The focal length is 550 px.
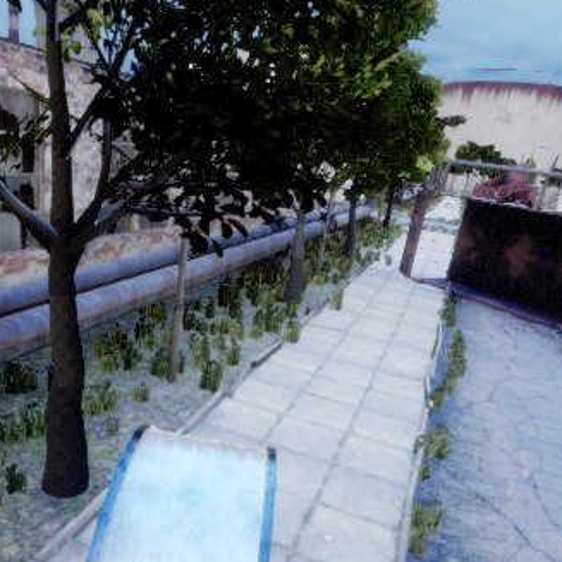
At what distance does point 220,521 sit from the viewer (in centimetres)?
272

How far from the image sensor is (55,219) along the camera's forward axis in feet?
16.9

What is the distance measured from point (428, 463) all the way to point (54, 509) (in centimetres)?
474

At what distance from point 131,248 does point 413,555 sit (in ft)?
39.4

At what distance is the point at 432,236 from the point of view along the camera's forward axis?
120 ft

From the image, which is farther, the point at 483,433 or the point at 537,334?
the point at 537,334

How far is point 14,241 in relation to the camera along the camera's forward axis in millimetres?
17035

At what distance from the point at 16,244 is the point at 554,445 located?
15.2 m

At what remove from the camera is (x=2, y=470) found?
5.82 metres

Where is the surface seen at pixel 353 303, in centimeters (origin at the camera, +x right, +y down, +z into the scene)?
(202, 74, 1621)

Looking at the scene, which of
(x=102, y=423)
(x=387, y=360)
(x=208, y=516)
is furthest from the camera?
(x=387, y=360)

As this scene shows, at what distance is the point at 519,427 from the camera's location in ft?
31.1

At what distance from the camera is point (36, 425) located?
6491mm

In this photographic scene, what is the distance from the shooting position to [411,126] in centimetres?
1369

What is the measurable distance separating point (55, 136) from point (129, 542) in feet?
12.6

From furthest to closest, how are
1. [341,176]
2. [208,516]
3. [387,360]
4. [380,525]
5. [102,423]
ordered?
[341,176]
[387,360]
[102,423]
[380,525]
[208,516]

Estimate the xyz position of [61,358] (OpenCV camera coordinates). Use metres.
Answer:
(-2.21, 0.78, 5.26)

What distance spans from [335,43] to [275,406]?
5.57 metres

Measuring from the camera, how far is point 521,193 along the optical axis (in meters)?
78.9

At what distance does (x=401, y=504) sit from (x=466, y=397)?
4311 mm

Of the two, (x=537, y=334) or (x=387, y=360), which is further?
(x=537, y=334)

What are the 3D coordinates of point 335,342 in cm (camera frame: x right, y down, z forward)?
(119, 145, 1238)

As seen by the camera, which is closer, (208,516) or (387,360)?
(208,516)
